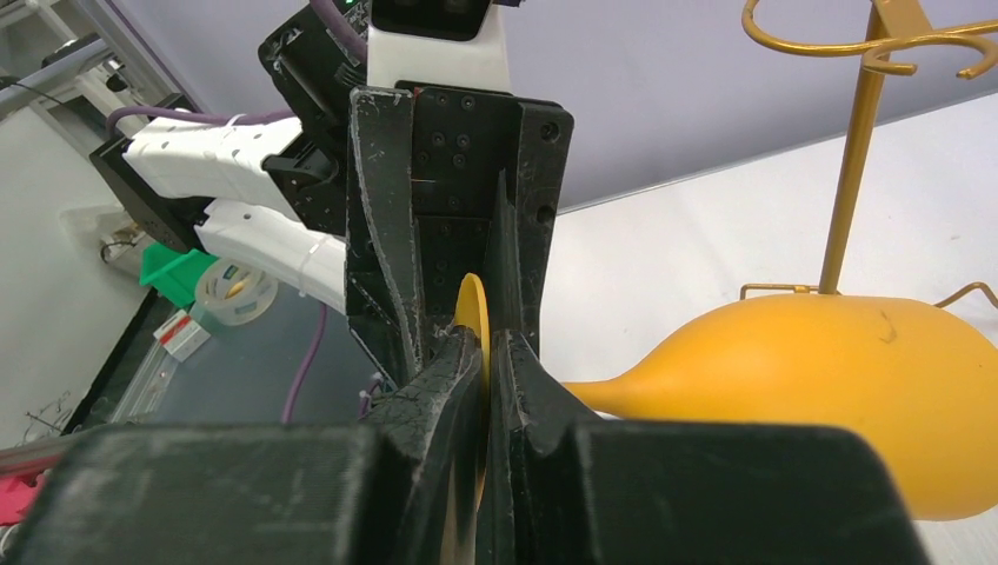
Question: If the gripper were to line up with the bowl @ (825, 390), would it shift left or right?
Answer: right

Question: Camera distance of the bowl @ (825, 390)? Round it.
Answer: 15 cm

